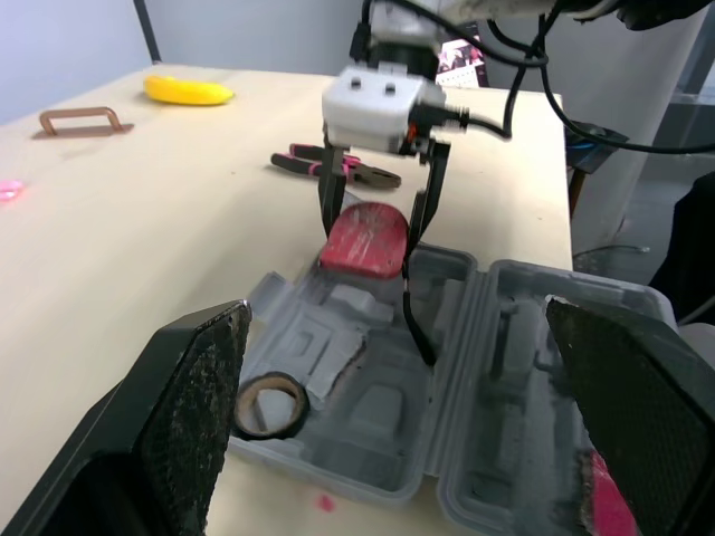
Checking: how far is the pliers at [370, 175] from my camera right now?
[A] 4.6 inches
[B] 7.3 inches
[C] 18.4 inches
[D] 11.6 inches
C
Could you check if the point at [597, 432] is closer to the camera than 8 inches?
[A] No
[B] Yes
B
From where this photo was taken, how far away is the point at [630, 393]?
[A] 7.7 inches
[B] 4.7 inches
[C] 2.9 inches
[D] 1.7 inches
C
